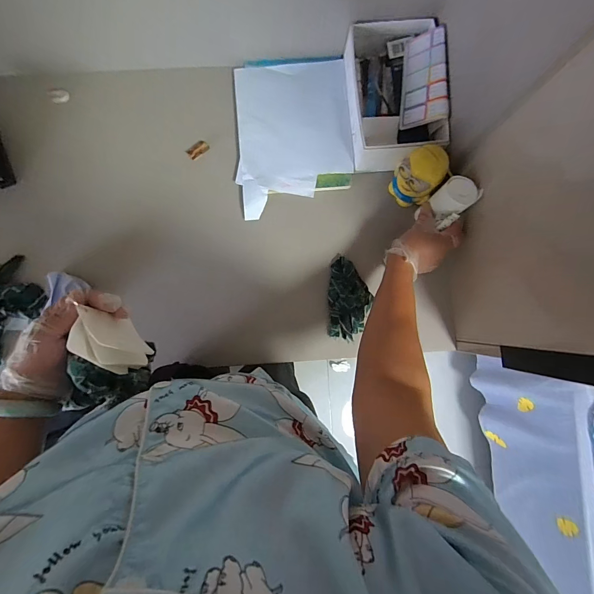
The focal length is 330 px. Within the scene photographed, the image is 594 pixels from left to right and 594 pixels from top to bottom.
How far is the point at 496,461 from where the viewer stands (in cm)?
124.6

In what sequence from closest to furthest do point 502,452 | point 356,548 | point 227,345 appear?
point 356,548 → point 227,345 → point 502,452

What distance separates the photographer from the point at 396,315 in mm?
464

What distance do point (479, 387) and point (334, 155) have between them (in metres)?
1.136

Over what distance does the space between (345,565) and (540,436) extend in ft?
3.930

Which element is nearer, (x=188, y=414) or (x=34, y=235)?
(x=188, y=414)

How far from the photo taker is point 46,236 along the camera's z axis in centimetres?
60.7

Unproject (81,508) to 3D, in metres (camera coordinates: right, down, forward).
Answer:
(-0.131, 0.128, 0.200)

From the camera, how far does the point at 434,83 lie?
0.553m

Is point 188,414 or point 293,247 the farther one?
point 293,247

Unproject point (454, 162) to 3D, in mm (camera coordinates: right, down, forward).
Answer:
(266, -228, 557)

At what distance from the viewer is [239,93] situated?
2.021 feet

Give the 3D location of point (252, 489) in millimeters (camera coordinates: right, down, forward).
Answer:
(-28, 123, 210)

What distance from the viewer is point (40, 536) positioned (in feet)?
0.623

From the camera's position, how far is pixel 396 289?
493mm

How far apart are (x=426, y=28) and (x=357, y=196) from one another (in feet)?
0.989

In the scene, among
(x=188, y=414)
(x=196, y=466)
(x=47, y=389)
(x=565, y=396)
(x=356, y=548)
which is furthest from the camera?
(x=565, y=396)

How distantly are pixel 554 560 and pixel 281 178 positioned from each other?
4.475 feet

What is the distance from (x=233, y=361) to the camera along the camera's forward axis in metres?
0.599

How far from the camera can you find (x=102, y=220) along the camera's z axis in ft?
2.074

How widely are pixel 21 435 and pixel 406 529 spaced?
0.401 metres

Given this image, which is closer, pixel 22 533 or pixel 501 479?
pixel 22 533

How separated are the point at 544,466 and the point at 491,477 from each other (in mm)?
293
